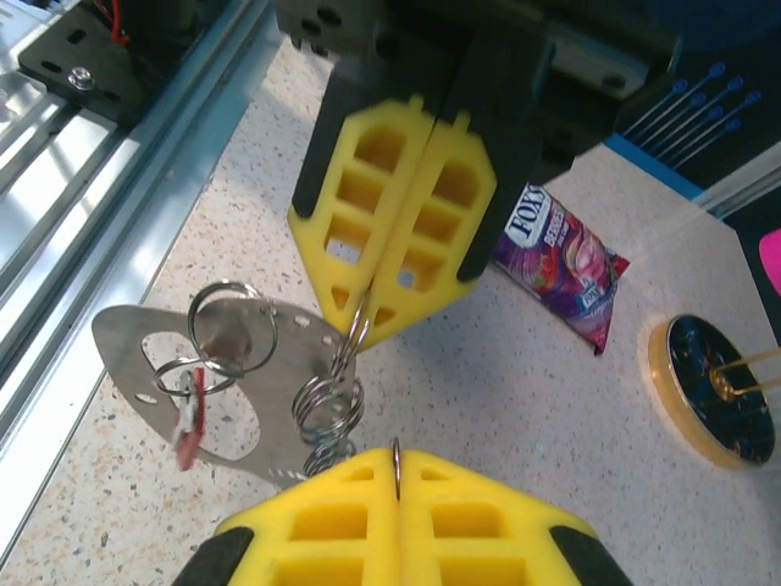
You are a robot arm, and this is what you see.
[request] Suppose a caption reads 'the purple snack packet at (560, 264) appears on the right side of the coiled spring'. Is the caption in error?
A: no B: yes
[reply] A: no
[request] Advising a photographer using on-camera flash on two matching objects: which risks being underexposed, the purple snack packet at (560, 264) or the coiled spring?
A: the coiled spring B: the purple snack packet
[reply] B: the purple snack packet
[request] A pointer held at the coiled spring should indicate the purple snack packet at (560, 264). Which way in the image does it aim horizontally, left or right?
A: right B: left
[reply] A: right
